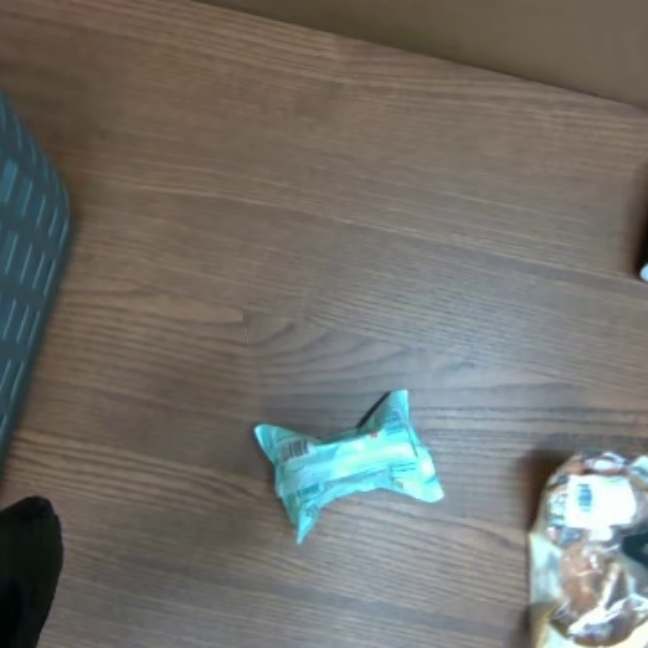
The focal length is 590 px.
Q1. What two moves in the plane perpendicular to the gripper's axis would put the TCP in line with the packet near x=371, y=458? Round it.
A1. 1 centimeter right / 19 centimeters down.

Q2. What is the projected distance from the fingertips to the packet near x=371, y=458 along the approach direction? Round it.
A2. Approximately 25 centimeters.

